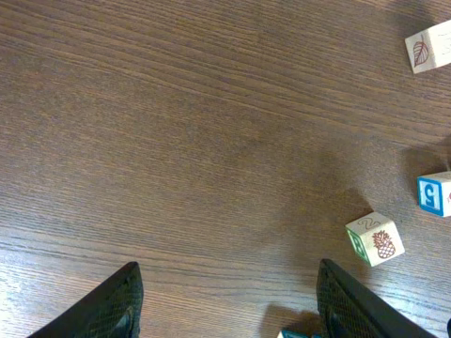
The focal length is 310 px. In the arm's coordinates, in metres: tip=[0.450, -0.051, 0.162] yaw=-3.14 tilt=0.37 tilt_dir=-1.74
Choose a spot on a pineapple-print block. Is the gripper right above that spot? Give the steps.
Pineapple-print block: at (372, 230)
Where the gripper would land: (217, 190)
Error right in the picture ≈ 0.125 m
Error up in the picture ≈ -0.028 m
Picture right, in the arm's axes = (cos(yaw), sin(yaw)) = (cos(-3.14), sin(-3.14)) = (-1.000, -0.002)
Picture up, in the arm's axes = (-sin(yaw), cos(yaw)) = (0.002, -1.000)
Move = error right · picture right + error up · picture up = 0.125 · (-1.000, -0.002) + (-0.028) · (0.002, -1.000) = (-0.125, 0.028) m
New position = tip + move = (0.450, -0.051) + (-0.125, 0.028) = (0.325, -0.023) m
Length of the move = √((-0.125)² + 0.028²) = 0.128 m
Lined up (within 0.02 m)? 0.128 ≥ 0.02, so no
